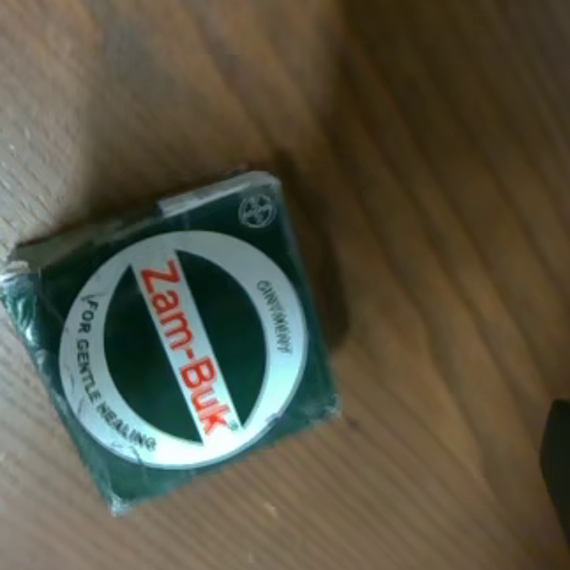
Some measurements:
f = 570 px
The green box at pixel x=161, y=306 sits 4cm from the gripper's fingertips.
